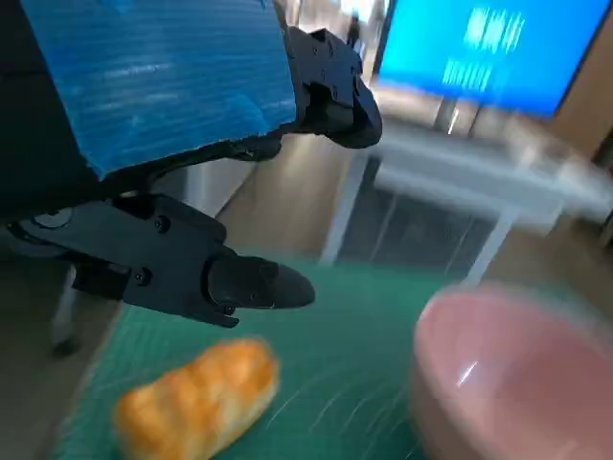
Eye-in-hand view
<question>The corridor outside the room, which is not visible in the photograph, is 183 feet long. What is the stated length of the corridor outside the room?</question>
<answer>The corridor outside the room is stated to be 183 feet long.</answer>
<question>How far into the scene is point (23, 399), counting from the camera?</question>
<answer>0.830 metres</answer>
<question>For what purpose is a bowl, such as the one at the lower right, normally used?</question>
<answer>Holding or serving food</answer>
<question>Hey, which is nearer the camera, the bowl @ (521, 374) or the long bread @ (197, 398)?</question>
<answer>The long bread</answer>
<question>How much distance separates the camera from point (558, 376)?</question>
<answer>0.309 metres</answer>
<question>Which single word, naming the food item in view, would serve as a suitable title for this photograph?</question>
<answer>Bread</answer>
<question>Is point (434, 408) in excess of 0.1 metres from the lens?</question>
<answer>Yes</answer>
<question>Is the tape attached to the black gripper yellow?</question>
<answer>No, the tape attached to the black gripper is blue.</answer>
